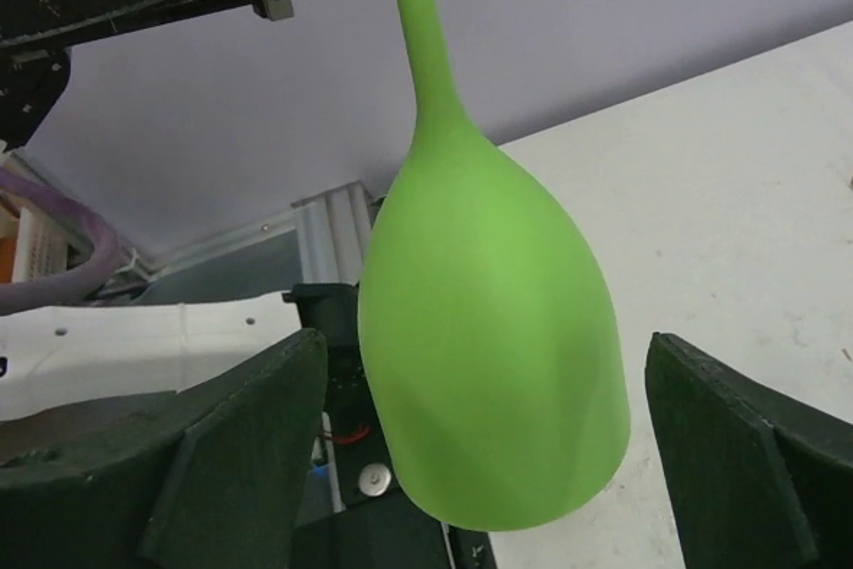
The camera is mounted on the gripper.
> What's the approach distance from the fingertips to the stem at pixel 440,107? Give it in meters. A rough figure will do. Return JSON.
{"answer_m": 0.05}
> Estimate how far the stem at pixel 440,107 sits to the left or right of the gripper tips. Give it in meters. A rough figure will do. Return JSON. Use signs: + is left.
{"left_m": 0.01}
